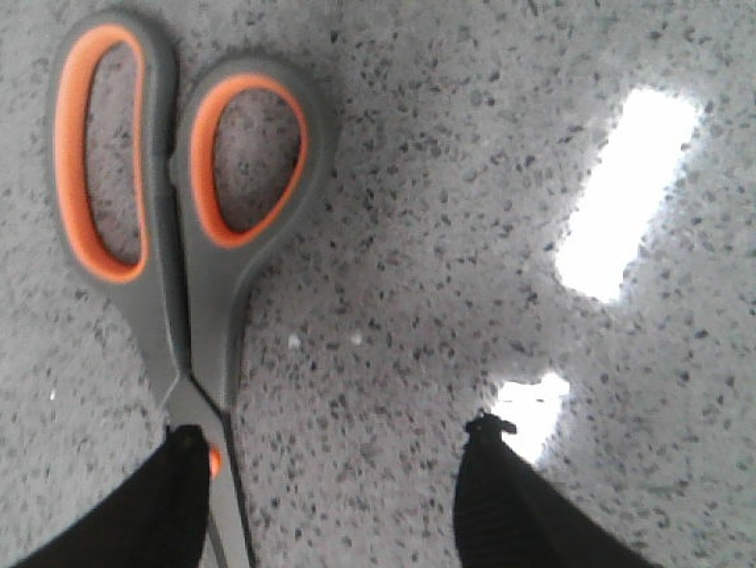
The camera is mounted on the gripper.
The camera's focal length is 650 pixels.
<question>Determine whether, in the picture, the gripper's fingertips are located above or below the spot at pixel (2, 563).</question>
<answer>above</answer>
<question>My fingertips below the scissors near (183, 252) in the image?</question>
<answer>yes</answer>
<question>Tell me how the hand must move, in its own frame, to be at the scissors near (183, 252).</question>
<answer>left 1.5in / up 0.8in / forward 2.6in</answer>
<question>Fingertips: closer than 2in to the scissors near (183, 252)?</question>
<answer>no</answer>
